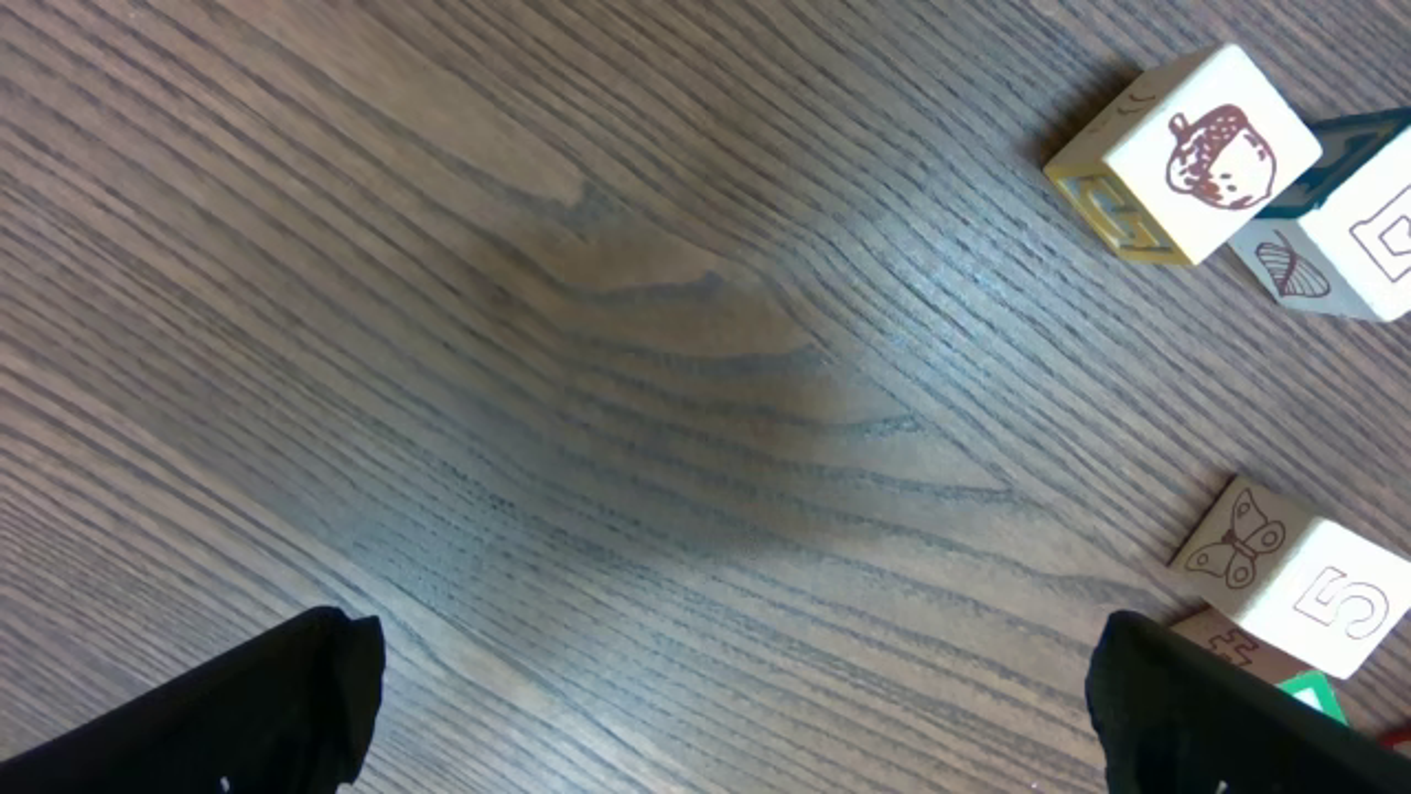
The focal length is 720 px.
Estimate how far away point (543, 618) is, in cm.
19.9
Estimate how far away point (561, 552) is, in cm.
19.4
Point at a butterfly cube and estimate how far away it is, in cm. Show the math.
Pixel: (1301, 581)
Endpoints: (1262, 638), (1325, 519)
Size in pixels = √((1325 − 1262)² + (638 − 519)²) = 135 px
Physical size ≈ 3.0 cm
Depth = focal length × physical size / size in pixels = 720 × 3.0 / 135 = 16.0 cm
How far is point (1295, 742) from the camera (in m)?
0.062
